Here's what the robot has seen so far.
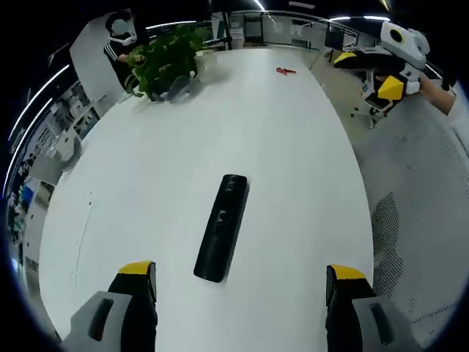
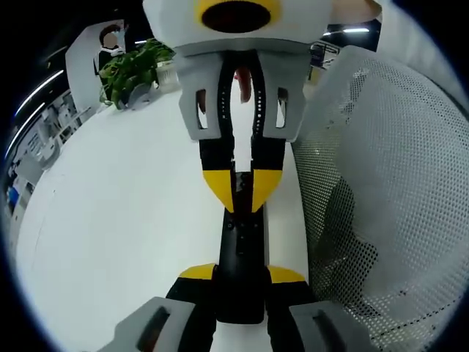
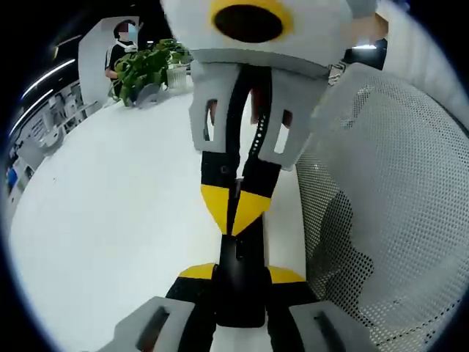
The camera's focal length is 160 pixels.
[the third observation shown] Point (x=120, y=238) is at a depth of 0.127 m.
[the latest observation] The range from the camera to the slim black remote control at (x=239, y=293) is 0.094 m.
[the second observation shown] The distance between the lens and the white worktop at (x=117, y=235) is 0.135 m.
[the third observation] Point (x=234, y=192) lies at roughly 0.111 m from the camera.
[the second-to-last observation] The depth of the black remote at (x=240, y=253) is 0.119 m.
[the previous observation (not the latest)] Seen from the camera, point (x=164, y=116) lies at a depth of 0.328 m.
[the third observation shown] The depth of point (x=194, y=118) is 0.088 m.
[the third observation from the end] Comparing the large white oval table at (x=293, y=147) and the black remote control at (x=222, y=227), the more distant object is the large white oval table.
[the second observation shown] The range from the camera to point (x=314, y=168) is 0.194 m.
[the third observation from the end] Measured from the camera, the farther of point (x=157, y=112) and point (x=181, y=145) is point (x=157, y=112).
